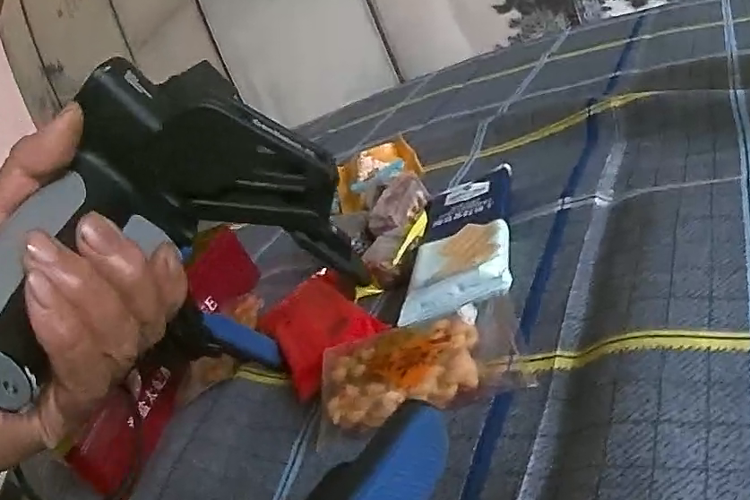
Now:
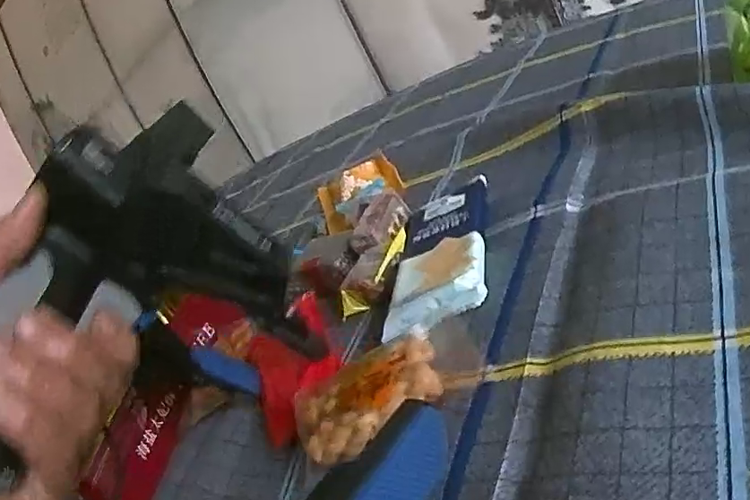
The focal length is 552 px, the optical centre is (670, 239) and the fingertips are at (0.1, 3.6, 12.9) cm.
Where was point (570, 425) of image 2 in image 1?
[601, 415]
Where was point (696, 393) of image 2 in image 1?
[733, 390]
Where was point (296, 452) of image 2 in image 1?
[312, 415]
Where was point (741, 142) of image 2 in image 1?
out of view
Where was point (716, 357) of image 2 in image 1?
out of view
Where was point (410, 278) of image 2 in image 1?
[431, 262]
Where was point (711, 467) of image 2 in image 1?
[749, 466]
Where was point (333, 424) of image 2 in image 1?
[358, 391]
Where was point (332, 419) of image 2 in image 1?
[358, 386]
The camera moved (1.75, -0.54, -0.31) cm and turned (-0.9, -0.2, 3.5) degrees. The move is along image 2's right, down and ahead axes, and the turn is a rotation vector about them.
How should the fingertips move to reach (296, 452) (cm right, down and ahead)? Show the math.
Match in image 1: (312, 415)
Lens distortion: too large to triangulate
Estimated depth ≈ 22.9 cm
Right of the camera ≈ -20.0 cm
Down from the camera ≈ 11.4 cm
From the fingertips = (right, down, depth) - fingertips = (-20.0, 11.4, 22.9) - (0.1, 3.6, 12.9) = (-20.1, 7.8, 10.0) cm
If I closed now, would that point be between the fingertips? no
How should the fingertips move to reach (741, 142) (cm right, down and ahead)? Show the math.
Match in image 1: out of view, so can't triangulate
Estimated depth ≈ 31.5 cm
Right of the camera ≈ 4.1 cm
Down from the camera ≈ -5.7 cm
From the fingertips = (right, down, depth) - fingertips = (4.1, -5.7, 31.5) - (0.1, 3.6, 12.9) = (4.0, -9.3, 18.6) cm
If I closed now, would that point be between the fingertips? no
